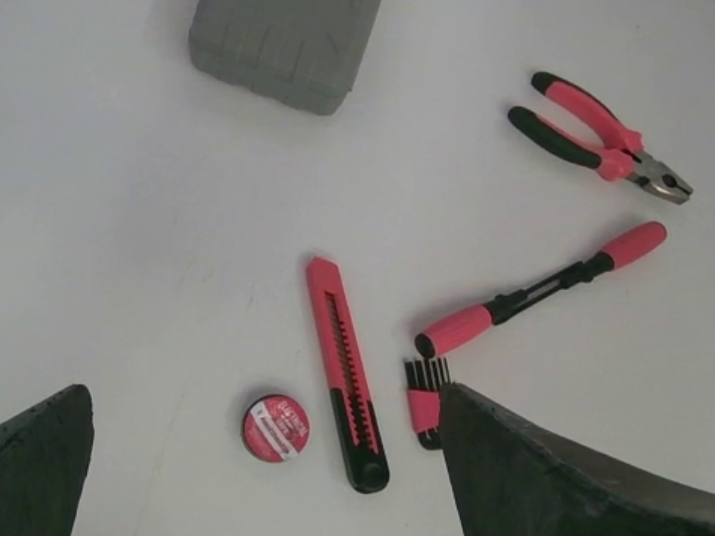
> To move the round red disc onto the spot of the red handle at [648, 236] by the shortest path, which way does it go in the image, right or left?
right
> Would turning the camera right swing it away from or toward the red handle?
toward
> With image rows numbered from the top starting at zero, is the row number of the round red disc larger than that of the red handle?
yes
